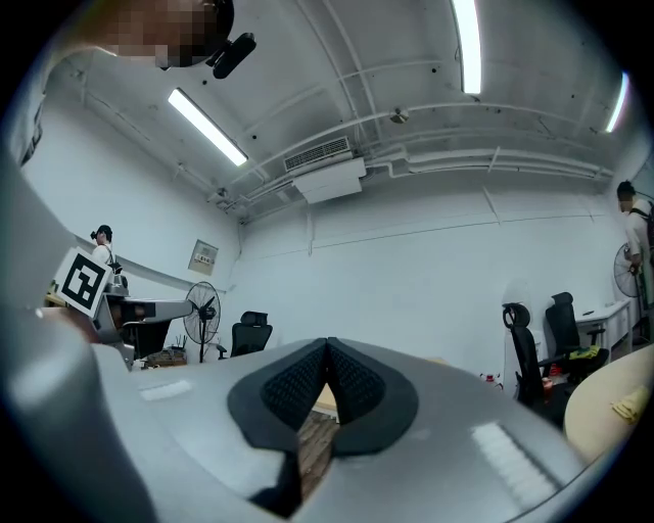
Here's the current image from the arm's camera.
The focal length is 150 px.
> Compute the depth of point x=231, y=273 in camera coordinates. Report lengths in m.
2.82 m.
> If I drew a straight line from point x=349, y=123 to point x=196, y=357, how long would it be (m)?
3.96 m.
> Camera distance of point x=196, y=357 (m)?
1.89 m.
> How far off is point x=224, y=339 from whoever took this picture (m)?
2.36 m.
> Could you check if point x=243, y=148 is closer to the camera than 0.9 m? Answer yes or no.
No.
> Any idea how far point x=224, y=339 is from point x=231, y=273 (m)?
1.29 m.
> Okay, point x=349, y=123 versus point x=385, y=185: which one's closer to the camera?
Point x=349, y=123.
